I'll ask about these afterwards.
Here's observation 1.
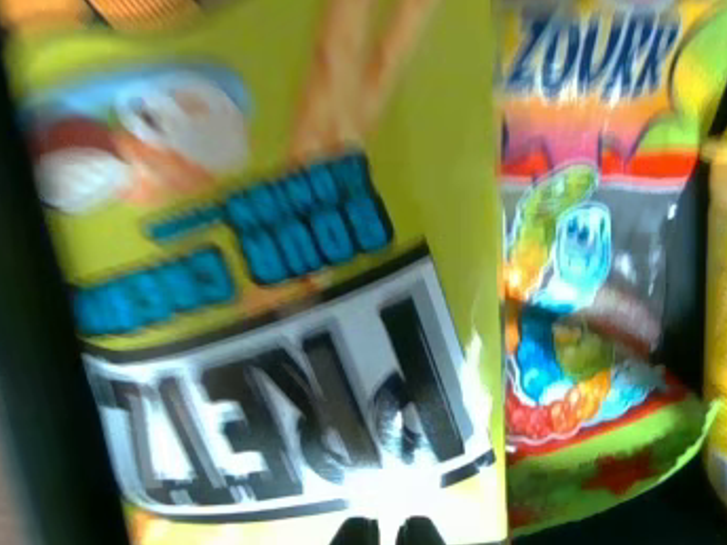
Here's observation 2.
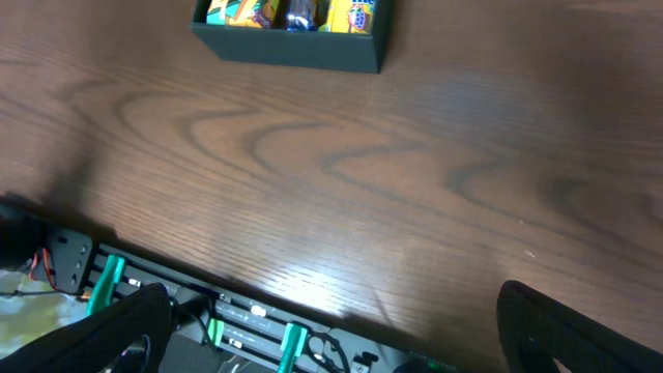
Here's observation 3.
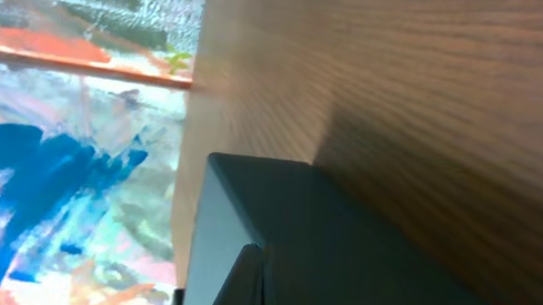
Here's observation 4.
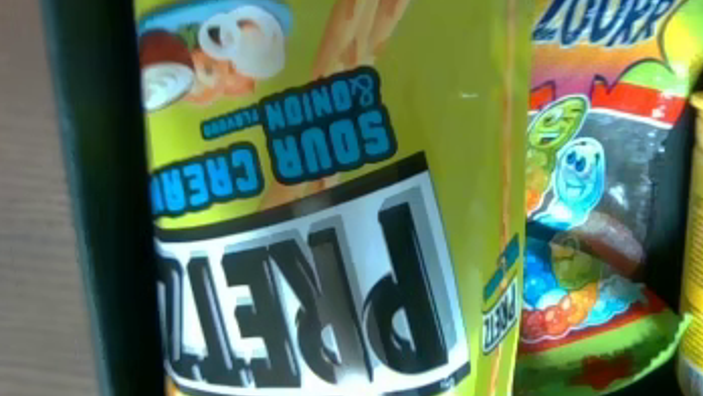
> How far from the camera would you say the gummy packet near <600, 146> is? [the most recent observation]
Its depth is about 0.166 m.
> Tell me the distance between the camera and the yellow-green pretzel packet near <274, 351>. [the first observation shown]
The yellow-green pretzel packet near <274, 351> sits about 0.103 m away.
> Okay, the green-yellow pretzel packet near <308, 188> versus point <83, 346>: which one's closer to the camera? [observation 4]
The green-yellow pretzel packet near <308, 188> is closest.
